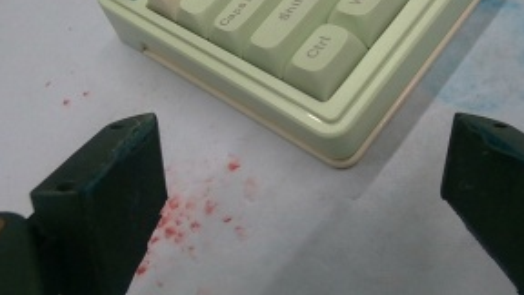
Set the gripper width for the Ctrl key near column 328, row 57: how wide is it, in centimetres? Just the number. 2.2
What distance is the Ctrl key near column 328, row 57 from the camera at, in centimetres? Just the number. 11.9
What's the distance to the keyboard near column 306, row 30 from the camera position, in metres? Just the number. 0.129
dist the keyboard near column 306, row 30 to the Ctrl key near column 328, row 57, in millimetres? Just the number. 17
